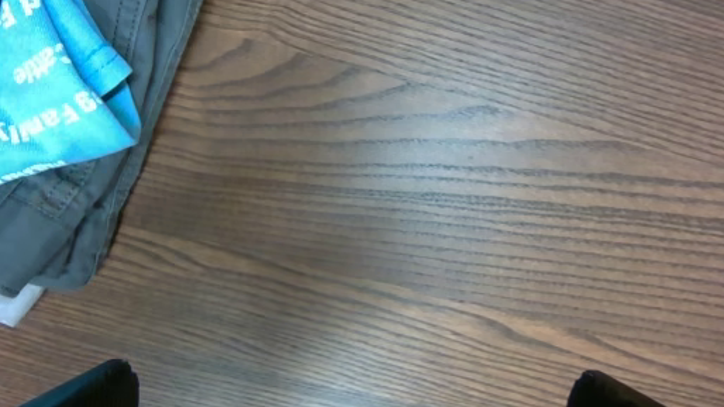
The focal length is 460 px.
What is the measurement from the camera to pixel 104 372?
0.273 feet

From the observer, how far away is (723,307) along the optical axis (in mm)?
293

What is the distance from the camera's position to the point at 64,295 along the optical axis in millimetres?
270

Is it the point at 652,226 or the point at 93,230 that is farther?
the point at 652,226

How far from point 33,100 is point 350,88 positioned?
15.4cm

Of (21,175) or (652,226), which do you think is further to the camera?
(652,226)

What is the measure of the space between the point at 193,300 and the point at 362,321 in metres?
0.104

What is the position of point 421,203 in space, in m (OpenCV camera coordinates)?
(0.036, 0.000, 0.276)

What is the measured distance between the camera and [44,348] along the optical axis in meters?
0.272

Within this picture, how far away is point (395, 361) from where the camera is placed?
0.284 metres

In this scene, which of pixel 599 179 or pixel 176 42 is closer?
pixel 176 42

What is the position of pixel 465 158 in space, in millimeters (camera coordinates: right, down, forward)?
(62, -27, 275)

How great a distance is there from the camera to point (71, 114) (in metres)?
0.191

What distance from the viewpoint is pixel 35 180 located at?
0.204 meters

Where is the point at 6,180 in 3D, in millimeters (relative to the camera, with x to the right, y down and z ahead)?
(-155, -10, 197)

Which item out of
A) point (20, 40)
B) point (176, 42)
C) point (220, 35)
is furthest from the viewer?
point (220, 35)

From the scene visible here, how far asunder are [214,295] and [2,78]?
0.494 ft

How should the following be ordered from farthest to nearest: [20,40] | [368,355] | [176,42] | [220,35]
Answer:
[368,355] > [220,35] > [176,42] > [20,40]

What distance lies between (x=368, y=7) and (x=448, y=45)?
0.051m

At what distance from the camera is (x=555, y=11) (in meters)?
0.270

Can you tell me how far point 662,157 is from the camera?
28.1 centimetres

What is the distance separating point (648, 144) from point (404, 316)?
18.2 centimetres

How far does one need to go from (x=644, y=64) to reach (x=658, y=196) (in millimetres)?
80
